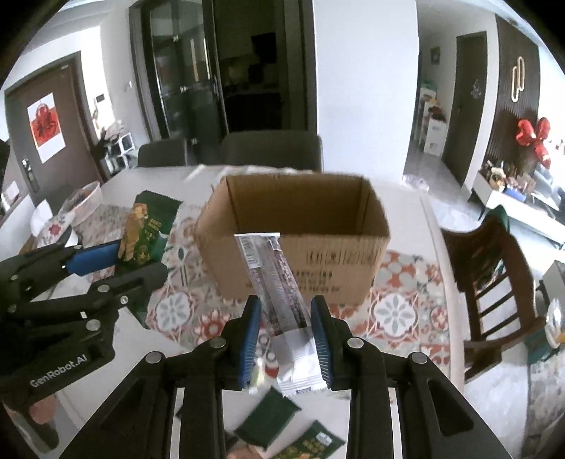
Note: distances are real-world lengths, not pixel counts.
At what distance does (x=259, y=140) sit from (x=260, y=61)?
1.113m

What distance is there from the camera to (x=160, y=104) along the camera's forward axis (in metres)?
1.408

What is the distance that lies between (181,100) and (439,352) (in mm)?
2105

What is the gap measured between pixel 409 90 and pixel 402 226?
40.49 inches

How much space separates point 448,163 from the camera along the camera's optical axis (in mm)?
2338

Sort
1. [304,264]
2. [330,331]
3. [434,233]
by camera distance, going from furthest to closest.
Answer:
[434,233] → [304,264] → [330,331]

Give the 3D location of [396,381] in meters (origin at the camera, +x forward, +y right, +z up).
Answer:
(0.061, 0.041, -0.051)

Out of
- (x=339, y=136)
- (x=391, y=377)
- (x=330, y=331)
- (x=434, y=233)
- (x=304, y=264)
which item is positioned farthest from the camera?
(x=339, y=136)

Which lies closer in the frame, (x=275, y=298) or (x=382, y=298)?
(x=275, y=298)

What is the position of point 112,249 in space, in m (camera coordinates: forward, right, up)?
(0.123, -0.128, -0.005)

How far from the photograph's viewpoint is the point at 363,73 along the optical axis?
88.9cm

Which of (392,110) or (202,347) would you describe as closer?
(202,347)

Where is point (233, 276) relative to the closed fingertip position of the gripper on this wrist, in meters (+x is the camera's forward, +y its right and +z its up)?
(0.159, -0.073, -0.009)

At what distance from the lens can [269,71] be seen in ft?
4.035

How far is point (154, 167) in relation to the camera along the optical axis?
83.9 centimetres

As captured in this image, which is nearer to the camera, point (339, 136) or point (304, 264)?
point (304, 264)

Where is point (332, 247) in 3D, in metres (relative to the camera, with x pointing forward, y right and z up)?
(0.228, 0.049, -0.005)

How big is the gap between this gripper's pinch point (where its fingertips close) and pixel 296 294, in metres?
0.018

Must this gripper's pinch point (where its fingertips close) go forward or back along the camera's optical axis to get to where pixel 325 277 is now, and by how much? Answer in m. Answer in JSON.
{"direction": "forward", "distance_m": 0.140}

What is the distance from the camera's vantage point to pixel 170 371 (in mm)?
61

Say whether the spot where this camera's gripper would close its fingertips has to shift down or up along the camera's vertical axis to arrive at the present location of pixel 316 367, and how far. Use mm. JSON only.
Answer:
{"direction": "down", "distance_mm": 30}

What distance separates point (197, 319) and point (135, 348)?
13.3 cm

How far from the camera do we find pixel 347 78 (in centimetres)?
94.1

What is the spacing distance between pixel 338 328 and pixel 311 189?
0.919 ft

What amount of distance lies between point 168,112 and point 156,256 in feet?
6.760

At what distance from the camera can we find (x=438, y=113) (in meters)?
2.286

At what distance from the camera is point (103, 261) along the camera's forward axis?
0.116 meters
